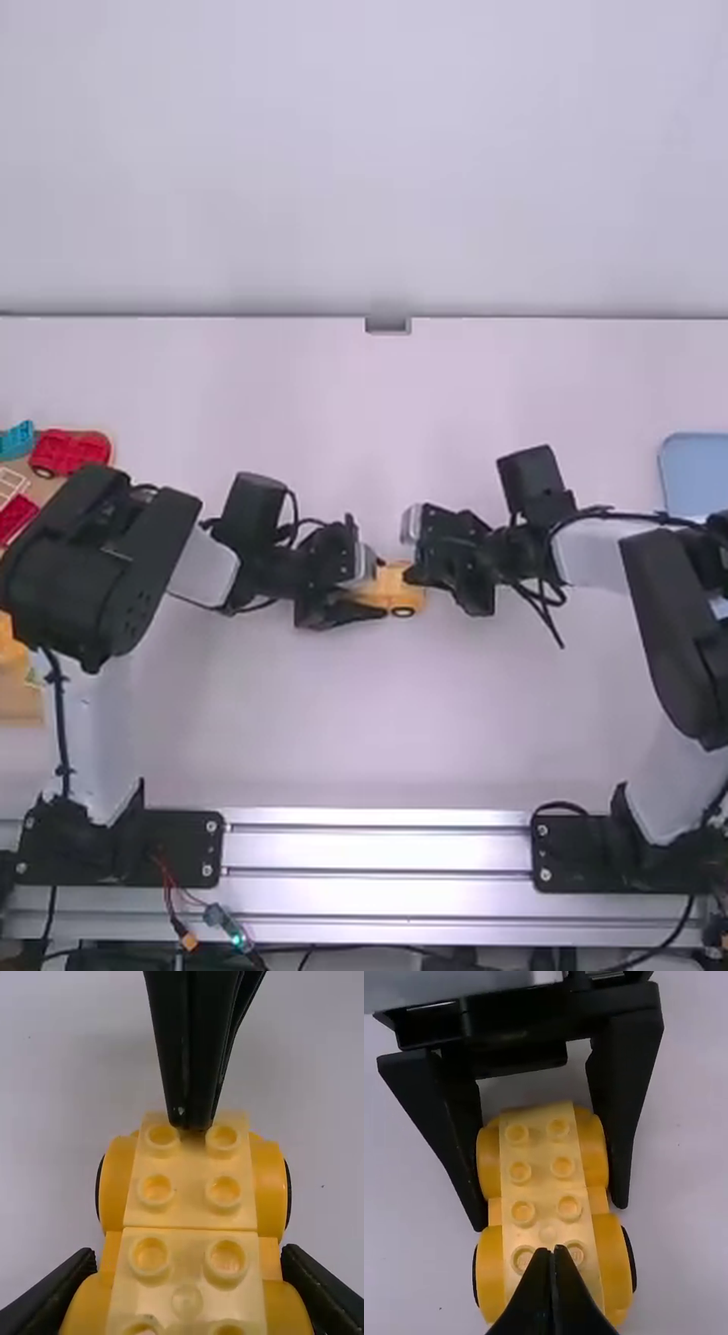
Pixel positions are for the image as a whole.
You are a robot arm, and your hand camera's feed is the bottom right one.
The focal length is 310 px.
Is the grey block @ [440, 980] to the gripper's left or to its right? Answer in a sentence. To center on the grey block @ [440, 980], the arm must translate left.
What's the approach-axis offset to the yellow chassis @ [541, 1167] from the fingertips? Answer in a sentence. Counting only the direction the gripper points, the yellow chassis @ [541, 1167] is ahead of the jaw tips by 1.2 in.
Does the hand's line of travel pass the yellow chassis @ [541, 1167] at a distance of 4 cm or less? Yes.
